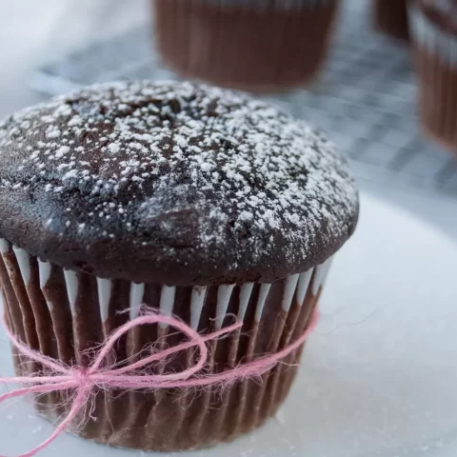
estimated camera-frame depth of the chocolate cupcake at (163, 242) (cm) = 18
